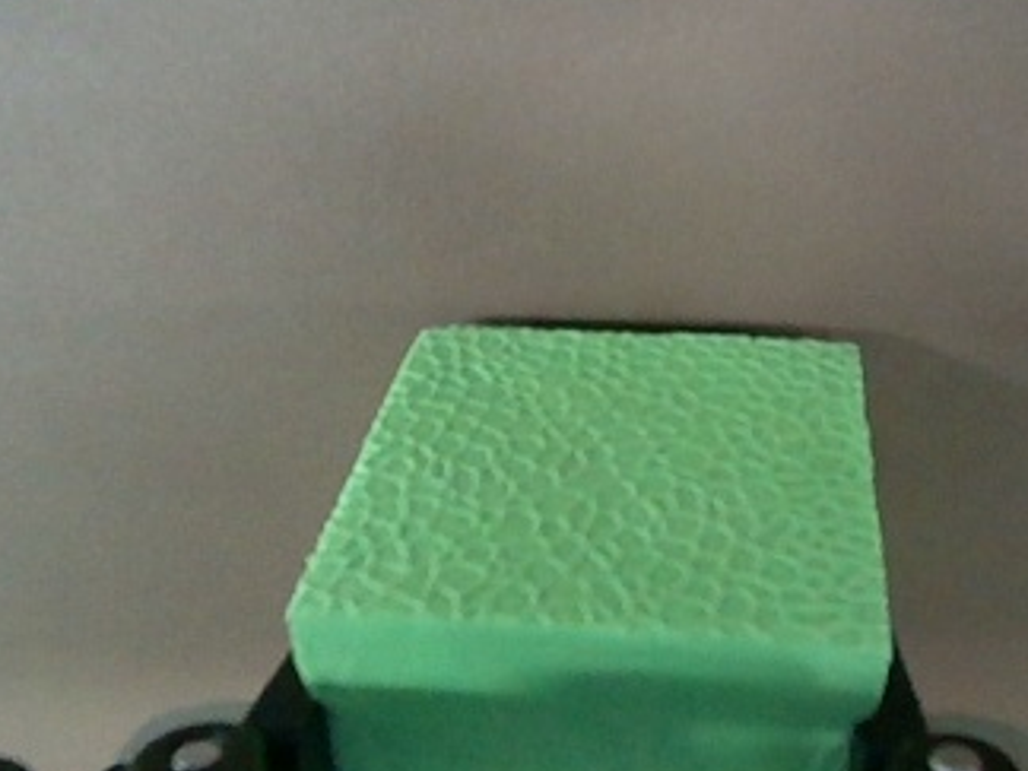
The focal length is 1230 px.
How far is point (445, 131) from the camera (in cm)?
17.0
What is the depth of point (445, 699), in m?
0.12
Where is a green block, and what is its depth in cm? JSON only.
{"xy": [591, 617], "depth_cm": 12.1}
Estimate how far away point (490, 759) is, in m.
0.12
